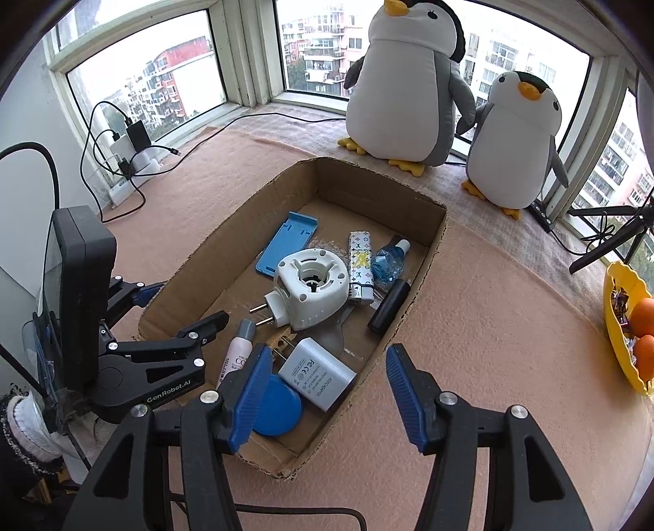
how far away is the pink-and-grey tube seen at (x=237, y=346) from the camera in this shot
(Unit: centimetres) 19.4 centimetres from the camera.
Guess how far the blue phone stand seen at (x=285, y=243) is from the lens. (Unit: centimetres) The blue phone stand seen at (x=285, y=243) sits about 26.2 centimetres away.
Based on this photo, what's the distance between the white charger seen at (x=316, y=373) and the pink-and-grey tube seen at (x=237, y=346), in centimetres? It's about 7.1 centimetres.
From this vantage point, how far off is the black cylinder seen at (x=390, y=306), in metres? 0.212 metres or so.
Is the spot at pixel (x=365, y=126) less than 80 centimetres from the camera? Yep.
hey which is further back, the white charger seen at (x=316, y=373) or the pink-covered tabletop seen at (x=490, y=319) The pink-covered tabletop lies farther out.
